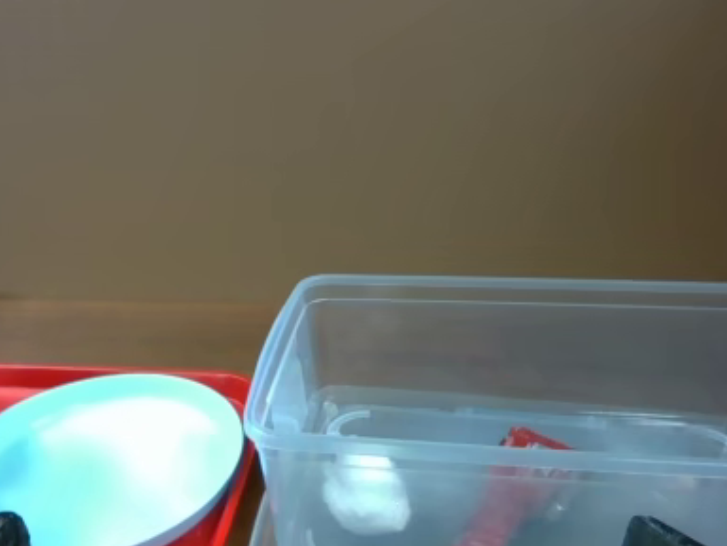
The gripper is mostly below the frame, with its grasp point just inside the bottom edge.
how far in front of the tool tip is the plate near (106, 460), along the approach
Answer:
9.9 in
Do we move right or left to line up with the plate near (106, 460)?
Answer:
left
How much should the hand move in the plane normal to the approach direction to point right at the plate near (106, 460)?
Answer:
left by 5.7 in, then down by 7.0 in
